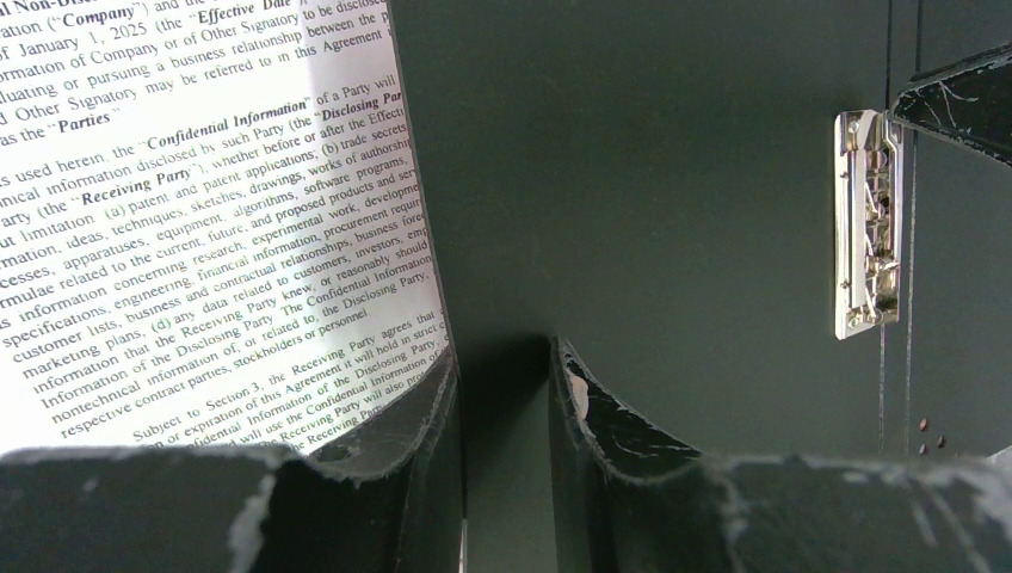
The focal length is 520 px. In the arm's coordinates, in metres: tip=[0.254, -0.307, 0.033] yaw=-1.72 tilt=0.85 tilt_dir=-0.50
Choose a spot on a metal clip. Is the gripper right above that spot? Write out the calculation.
Metal clip: pixel (869, 136)
Where the gripper would land: (504, 350)
Gap right in the image ≈ 0.171 m
Gap up in the image ≈ 0.075 m
Image right, in the arm's axes = (cos(yaw), sin(yaw)) = (cos(-1.72), sin(-1.72)) = (-0.149, -0.989)
Image up, in the arm's axes = (-sin(yaw), cos(yaw)) = (0.989, -0.149)
Move = gap right × image right + gap up × image up = 0.171 × (-0.149, -0.989) + 0.075 × (0.989, -0.149) = (0.049, -0.180) m
Target = tip + move = (0.254, -0.307) + (0.049, -0.180) = (0.303, -0.487) m
Distance to move = √(0.049² + (-0.180)²) = 0.187 m
Lined up (within 0.02 m)? 0.187 ≥ 0.02, so no
